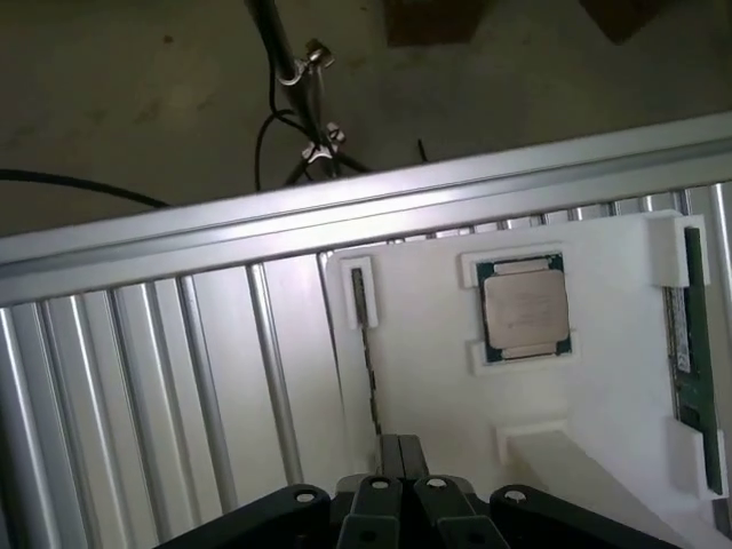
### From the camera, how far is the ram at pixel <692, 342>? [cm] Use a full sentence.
The camera is separated from the ram at pixel <692, 342> by 22.5 cm.

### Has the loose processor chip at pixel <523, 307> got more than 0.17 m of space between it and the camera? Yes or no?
yes

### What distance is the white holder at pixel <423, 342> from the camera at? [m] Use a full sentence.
Along the camera's viewing axis, the white holder at pixel <423, 342> is 0.243 m out.

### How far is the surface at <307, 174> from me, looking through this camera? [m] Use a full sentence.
The surface at <307, 174> lies at roughly 0.747 m from the camera.

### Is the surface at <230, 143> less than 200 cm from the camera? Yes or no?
yes

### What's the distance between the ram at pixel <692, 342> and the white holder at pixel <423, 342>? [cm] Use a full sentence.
distance from the ram at pixel <692, 342> to the white holder at pixel <423, 342> is roughly 13.5 cm

